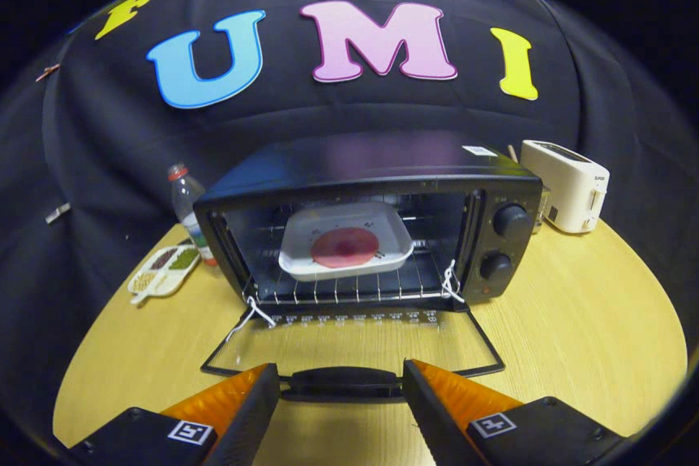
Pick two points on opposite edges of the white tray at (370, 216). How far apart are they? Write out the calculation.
Real size: about 16.0 cm
Edges: (281, 249), (407, 232)
Size in pixels = sqrt((407 - 281)^2 + (249 - 232)^2) = 127 px
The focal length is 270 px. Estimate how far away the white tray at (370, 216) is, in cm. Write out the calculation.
Depth = focal length * real size / size in pixels = 270 * 16.0 / 127 = 34.0 cm
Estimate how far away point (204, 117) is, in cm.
51.2
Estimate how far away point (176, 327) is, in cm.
35.1
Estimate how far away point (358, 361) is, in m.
0.272
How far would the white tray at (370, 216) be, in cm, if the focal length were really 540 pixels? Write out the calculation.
Depth = focal length * real size / size in pixels = 540 * 16.0 / 127 = 68.0 cm
